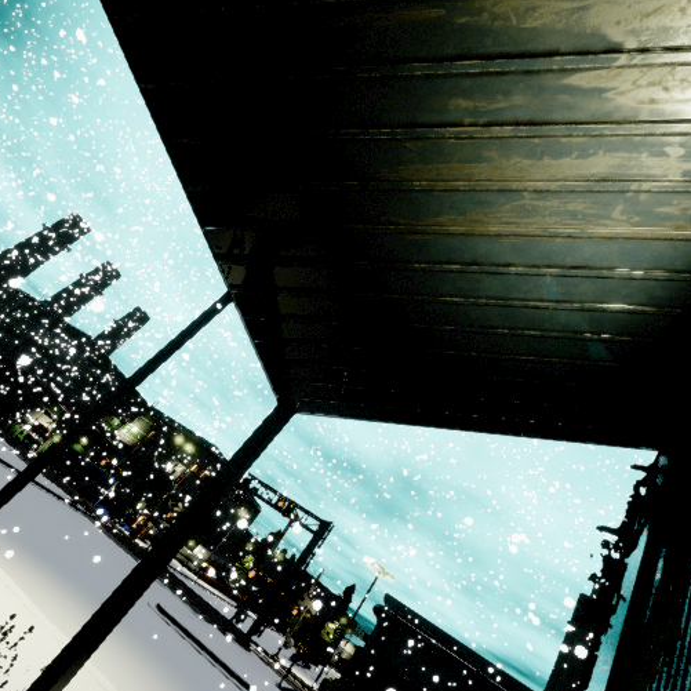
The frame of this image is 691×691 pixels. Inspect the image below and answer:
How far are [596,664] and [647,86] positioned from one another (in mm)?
6119

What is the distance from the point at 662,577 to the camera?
14.9ft

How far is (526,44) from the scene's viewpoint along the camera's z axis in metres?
3.37

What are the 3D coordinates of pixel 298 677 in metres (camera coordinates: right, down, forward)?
(-3.38, 24.43, 30.65)

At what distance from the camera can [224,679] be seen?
15974 mm

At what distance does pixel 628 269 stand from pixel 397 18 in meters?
3.17

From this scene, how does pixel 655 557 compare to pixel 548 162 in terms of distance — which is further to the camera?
pixel 655 557

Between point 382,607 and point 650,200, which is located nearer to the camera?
point 650,200

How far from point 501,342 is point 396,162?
2670mm

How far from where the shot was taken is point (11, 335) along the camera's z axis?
6429cm

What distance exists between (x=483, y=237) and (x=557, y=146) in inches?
41.1

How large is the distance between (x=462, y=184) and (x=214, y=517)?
7776 centimetres

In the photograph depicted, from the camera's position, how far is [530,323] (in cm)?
530

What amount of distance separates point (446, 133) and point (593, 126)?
1179mm

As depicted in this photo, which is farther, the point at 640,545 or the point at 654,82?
the point at 640,545

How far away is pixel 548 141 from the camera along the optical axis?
3799mm

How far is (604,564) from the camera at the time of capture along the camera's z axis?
579 cm

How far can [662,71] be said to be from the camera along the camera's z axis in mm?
3283

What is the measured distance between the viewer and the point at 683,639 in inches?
146

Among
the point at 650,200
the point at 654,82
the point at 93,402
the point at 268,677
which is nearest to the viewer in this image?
the point at 654,82

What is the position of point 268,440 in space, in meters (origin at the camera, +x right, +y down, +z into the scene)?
(-1.30, 1.66, 7.52)

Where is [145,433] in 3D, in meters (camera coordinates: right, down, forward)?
(-31.00, 14.07, 69.59)

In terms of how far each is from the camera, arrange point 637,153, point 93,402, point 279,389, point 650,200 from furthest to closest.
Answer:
point 93,402 → point 279,389 → point 650,200 → point 637,153
